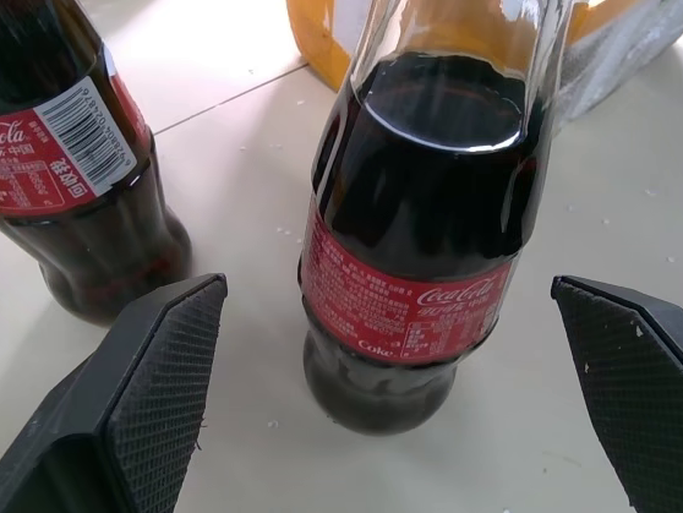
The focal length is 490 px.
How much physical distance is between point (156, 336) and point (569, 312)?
7.8 cm

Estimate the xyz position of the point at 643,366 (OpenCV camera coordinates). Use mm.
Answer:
(46, 17, 73)

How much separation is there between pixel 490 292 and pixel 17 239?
5.41 inches

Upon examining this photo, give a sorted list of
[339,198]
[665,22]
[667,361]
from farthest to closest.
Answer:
[665,22] → [339,198] → [667,361]

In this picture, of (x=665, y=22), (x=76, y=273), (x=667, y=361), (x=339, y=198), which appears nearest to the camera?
(x=667, y=361)

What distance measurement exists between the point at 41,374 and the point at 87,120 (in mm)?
117

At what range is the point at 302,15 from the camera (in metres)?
0.26

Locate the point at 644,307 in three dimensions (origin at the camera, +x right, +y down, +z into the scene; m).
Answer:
(0.049, 0.008, 0.076)

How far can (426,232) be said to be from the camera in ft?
0.30

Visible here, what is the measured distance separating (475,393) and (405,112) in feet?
0.45

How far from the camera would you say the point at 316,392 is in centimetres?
18.4

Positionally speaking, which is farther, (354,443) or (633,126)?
(633,126)

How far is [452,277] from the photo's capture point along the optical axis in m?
0.10

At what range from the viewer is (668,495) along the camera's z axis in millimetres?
67

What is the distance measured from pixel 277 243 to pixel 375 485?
112 millimetres

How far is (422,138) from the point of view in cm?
8.4

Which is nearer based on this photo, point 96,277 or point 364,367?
point 364,367

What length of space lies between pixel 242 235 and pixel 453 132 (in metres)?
0.16

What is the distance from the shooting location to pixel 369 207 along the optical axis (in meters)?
0.09

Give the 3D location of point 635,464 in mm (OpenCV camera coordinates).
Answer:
(46, 33, 74)

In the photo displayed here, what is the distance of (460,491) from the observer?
0.559 ft

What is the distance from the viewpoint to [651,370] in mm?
71

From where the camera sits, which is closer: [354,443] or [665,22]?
[354,443]
